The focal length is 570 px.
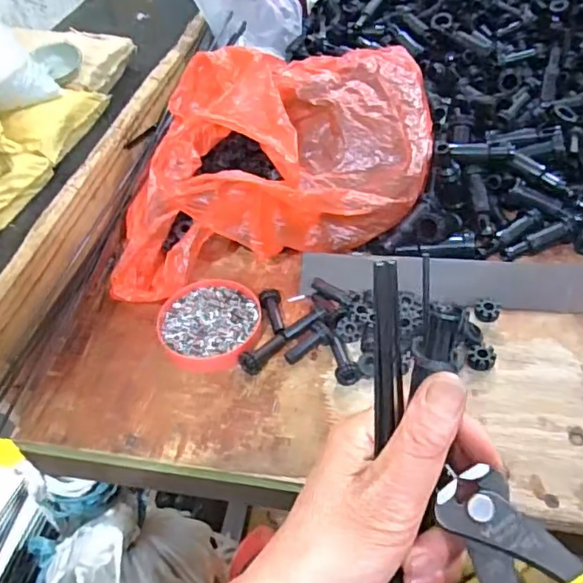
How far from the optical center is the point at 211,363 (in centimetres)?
43.4

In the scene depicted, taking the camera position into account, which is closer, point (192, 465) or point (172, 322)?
point (192, 465)

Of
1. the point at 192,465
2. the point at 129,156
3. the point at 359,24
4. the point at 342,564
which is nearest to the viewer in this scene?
the point at 342,564

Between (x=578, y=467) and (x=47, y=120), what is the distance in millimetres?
2059

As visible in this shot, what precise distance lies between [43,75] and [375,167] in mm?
1885

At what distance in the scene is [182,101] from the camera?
1.740ft

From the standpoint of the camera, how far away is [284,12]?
65.1 cm

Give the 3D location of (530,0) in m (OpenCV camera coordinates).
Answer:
(0.266, -0.324, 0.630)

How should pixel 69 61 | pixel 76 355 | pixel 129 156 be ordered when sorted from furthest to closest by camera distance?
pixel 69 61
pixel 129 156
pixel 76 355

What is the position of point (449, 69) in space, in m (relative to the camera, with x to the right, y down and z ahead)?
(0.170, -0.238, 0.608)

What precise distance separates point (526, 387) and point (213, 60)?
377 millimetres

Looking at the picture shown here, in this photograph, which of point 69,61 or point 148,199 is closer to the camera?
point 148,199

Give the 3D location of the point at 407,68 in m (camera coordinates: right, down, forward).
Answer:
(0.113, -0.217, 0.550)

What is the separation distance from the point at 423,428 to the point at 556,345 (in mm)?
255

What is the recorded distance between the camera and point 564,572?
209mm

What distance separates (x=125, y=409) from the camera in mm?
412

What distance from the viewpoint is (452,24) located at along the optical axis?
0.631 metres

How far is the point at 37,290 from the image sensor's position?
1.374 feet

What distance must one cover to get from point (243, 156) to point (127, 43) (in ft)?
7.487

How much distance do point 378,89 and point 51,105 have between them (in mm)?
1827

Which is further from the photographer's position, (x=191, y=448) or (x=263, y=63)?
(x=263, y=63)

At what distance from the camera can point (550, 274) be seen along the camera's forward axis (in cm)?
44.9

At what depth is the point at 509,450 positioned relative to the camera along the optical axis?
0.370 metres
